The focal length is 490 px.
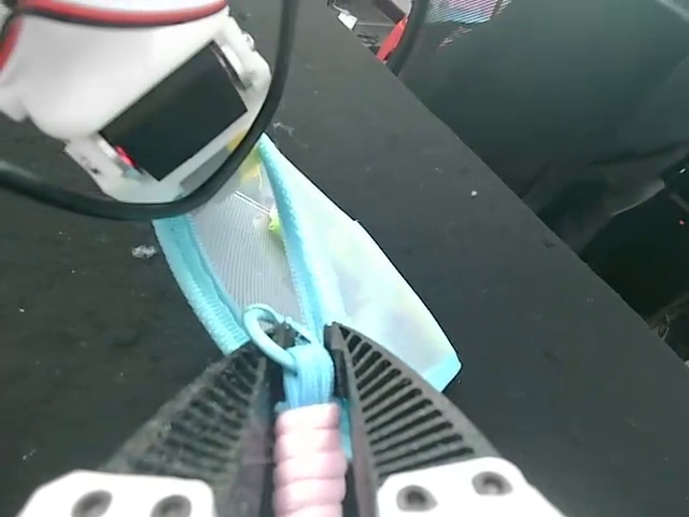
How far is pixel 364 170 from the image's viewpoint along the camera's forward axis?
419 mm

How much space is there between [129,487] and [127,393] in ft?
0.60

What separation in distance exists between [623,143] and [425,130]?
13.23 inches

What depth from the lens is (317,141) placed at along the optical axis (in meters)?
0.42

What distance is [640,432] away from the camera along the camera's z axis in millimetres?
342

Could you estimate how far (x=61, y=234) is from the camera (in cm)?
28.1

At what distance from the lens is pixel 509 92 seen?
28.25 inches

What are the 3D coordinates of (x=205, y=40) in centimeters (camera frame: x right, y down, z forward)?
(-3.3, -5.3, 12.2)

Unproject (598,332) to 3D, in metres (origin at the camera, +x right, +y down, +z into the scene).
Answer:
(0.208, 0.063, 0.392)

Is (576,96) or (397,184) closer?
(397,184)

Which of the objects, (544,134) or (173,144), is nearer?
(173,144)

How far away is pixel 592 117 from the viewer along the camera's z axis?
658mm

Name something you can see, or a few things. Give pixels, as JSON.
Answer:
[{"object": "blue zip band", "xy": [286, 223]}]

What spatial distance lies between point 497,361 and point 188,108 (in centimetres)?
27.9

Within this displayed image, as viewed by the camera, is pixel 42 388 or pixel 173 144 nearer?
pixel 173 144

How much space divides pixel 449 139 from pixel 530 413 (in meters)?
0.28

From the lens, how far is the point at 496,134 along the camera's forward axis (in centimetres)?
74.9

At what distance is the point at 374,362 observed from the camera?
4.56 inches
